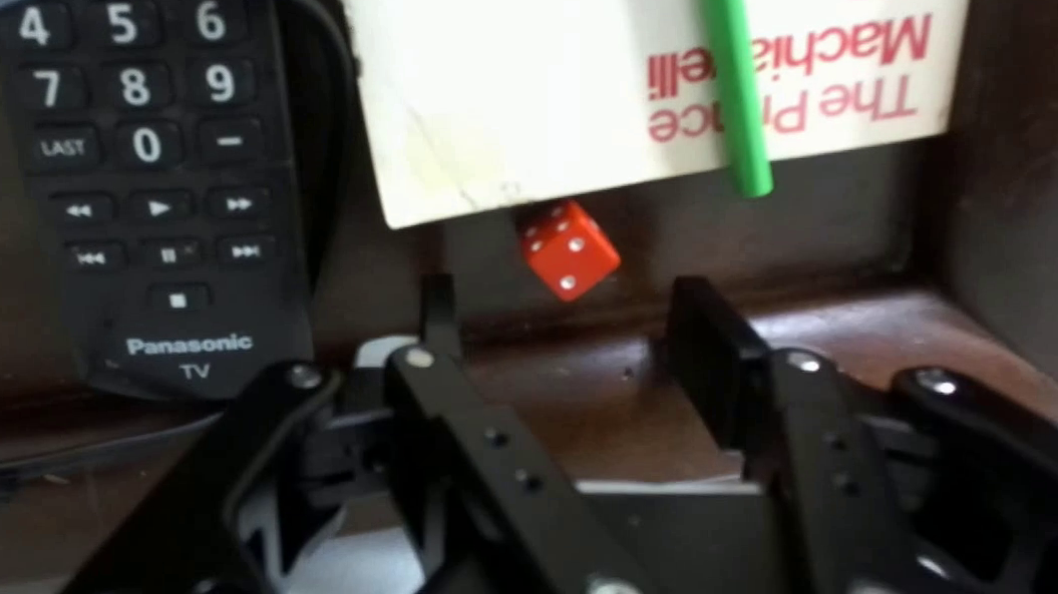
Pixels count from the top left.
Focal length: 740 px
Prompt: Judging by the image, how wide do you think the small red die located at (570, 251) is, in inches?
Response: ~0.7 inches

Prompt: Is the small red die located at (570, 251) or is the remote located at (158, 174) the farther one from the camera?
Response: the small red die

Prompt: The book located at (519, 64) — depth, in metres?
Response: ~0.152 metres

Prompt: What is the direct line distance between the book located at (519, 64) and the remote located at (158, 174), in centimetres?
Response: ~7.5 centimetres

